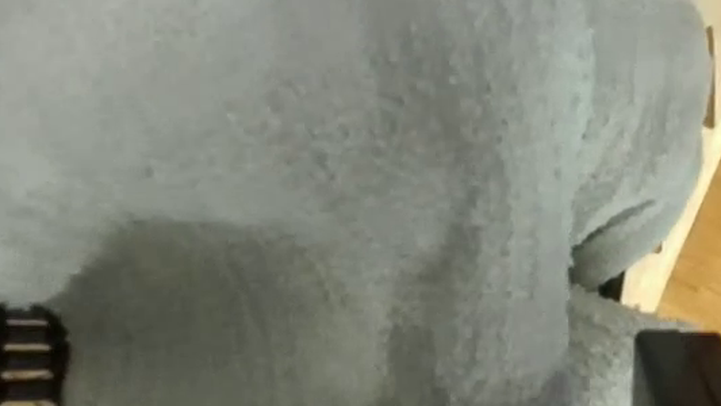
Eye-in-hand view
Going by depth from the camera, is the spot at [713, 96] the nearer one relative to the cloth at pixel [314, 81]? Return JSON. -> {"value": false}
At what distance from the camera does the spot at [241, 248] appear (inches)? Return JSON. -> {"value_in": 6.8}
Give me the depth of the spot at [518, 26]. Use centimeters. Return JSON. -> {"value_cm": 16.6}
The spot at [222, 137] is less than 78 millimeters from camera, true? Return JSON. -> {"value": false}
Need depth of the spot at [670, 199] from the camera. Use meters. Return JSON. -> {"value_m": 0.196}
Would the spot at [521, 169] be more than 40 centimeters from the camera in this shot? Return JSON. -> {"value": false}
